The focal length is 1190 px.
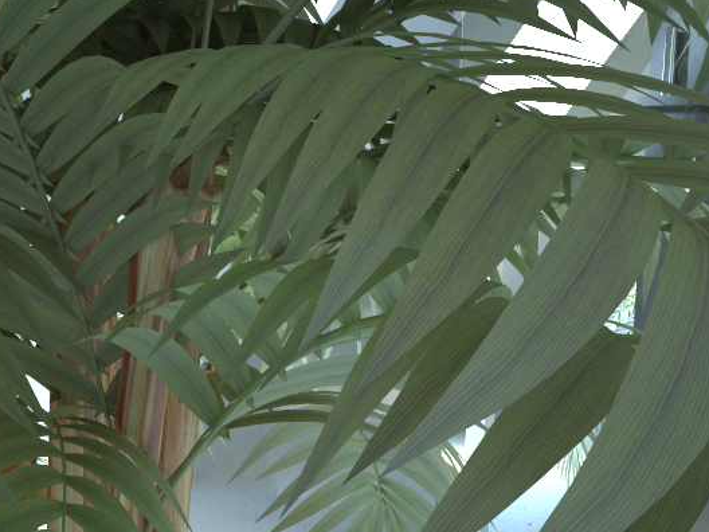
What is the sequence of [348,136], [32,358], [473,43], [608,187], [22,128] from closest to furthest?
[608,187] → [348,136] → [473,43] → [22,128] → [32,358]

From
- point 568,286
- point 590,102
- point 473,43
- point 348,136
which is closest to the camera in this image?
point 568,286

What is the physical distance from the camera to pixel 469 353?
0.25m

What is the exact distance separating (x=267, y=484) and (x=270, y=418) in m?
1.40

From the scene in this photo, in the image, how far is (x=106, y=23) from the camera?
1.81ft

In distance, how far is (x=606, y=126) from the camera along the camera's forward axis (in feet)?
0.87

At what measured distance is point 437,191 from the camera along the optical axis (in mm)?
228

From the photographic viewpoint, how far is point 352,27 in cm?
51

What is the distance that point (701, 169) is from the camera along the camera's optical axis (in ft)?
0.81

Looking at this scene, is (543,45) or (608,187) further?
(543,45)

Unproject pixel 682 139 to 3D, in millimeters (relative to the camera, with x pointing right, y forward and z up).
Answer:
(69, 256, 27)

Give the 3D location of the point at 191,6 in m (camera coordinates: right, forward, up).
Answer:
(-0.07, 0.54, 0.11)

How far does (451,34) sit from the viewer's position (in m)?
1.79

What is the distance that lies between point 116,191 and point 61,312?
64mm

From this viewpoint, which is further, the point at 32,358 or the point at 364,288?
the point at 32,358

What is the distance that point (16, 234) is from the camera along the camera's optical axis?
49cm

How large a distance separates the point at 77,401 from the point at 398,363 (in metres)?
0.34

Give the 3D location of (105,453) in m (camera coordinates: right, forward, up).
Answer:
(-0.10, 0.48, -0.08)

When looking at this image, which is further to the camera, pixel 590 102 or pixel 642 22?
pixel 642 22

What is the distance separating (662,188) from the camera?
0.51 meters

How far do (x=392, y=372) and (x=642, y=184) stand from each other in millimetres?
71

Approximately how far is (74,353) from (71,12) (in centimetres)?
16

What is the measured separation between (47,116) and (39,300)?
9cm
